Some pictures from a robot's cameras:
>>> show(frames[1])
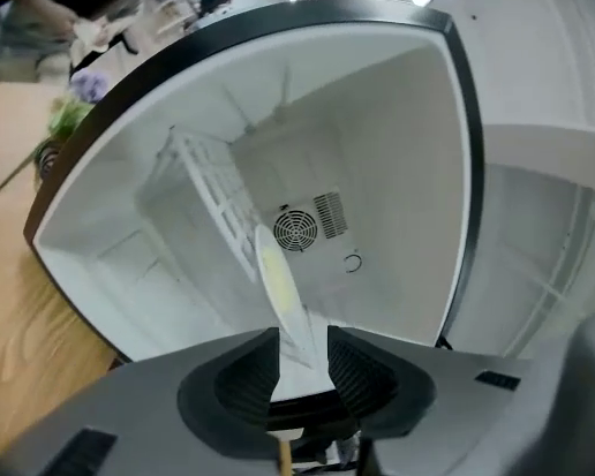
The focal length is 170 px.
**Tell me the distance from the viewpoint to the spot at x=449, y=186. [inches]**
4.6 inches

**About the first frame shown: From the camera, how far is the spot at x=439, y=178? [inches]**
4.8 inches

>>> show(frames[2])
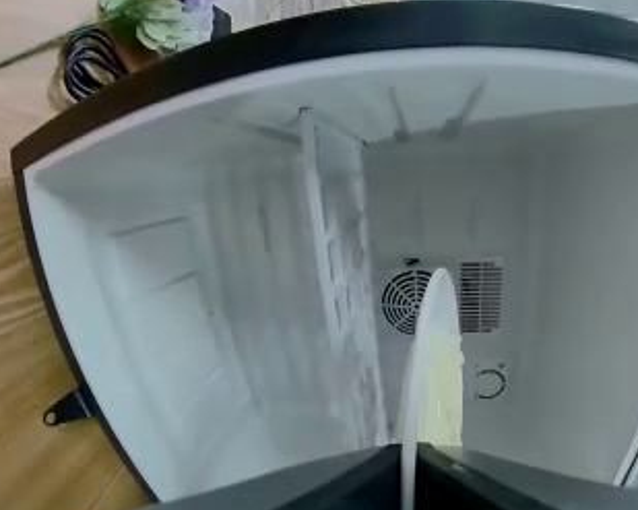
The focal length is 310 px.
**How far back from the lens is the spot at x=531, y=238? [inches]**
11.0 inches

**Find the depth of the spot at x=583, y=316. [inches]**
7.1 inches

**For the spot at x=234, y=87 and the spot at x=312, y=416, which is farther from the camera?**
the spot at x=312, y=416

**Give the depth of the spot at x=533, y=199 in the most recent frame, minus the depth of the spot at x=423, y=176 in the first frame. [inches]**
5.2 inches

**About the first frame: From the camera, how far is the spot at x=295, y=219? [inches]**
12.0 inches

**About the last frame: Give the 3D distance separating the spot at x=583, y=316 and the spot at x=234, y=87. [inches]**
10.6 inches

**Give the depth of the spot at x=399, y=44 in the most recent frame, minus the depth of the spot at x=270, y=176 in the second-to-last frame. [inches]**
-6.7 inches

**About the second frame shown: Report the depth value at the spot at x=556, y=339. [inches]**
8.9 inches

